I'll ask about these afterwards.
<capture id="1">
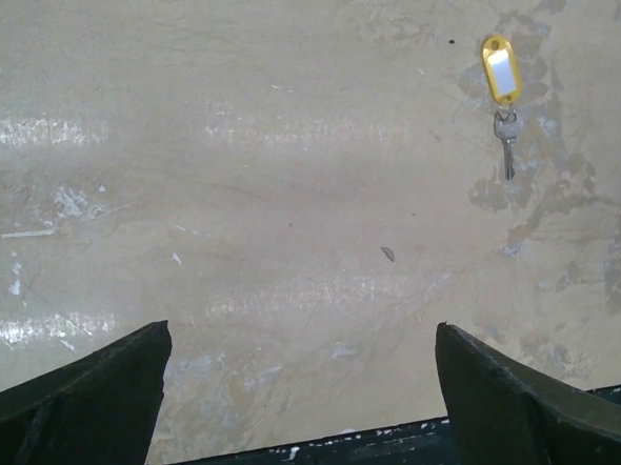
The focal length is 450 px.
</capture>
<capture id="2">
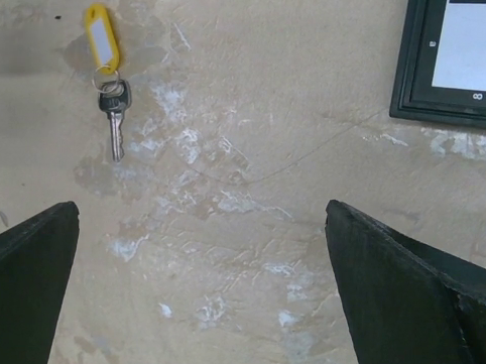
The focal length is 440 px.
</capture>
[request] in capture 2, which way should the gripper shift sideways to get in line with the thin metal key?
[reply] left
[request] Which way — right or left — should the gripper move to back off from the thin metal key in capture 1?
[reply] left
